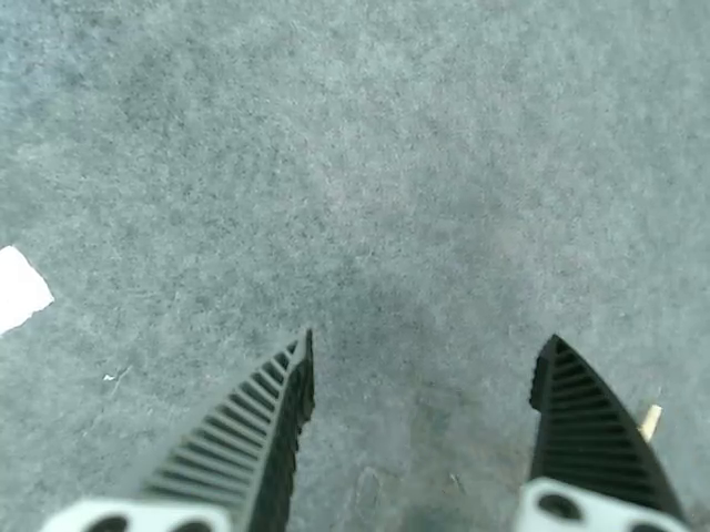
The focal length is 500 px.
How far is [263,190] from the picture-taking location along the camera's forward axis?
0.17 metres

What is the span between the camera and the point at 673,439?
0.24m

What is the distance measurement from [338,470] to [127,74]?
6.09 inches

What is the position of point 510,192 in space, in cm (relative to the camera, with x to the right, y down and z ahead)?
(6.3, -3.0, 19.9)

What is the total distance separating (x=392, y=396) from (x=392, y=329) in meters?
0.03

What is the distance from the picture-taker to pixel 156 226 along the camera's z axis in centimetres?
16.3

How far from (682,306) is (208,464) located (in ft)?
0.76

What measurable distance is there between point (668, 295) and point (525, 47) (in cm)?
12.8

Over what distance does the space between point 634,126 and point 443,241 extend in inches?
3.95

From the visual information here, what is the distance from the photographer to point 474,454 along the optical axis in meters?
0.21

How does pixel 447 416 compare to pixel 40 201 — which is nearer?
pixel 40 201

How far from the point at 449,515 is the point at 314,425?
0.07m

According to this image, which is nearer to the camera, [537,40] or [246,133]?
[246,133]

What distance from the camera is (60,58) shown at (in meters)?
0.15

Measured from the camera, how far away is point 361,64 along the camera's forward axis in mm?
177

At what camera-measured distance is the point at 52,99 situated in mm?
151

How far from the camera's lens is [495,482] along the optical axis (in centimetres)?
21.0

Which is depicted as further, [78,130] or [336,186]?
[336,186]

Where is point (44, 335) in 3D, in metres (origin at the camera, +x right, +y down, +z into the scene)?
(-0.096, 0.021, 0.157)

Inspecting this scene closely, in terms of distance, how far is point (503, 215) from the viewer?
0.20m

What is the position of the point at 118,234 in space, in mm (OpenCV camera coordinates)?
(-75, -11, 160)
